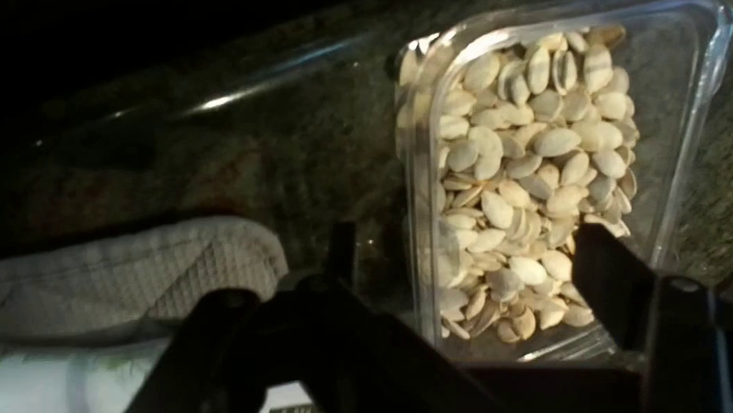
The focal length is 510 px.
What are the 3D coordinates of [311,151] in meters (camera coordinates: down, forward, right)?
(-0.025, 0.232, -0.025)

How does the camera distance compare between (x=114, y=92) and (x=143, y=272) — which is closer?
(x=143, y=272)

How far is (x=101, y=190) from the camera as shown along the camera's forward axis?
20.3 cm

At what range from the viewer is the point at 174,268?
8.51 inches

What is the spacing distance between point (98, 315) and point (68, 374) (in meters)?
0.024

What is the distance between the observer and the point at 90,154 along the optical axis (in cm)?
19.8

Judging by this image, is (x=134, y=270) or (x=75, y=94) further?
(x=75, y=94)

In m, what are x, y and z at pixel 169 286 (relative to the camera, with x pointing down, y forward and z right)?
(0.034, 0.218, -0.083)

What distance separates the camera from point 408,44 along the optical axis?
227mm

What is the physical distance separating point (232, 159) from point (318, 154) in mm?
38

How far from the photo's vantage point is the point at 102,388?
0.207m

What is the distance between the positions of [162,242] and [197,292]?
0.092ft

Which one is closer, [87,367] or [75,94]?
[87,367]

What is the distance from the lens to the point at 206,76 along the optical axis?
21.2 centimetres

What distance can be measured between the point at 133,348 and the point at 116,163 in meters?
0.078

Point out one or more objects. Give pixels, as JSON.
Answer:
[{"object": "container", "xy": [417, 175]}]

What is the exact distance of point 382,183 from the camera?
10.02 inches

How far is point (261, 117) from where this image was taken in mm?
217
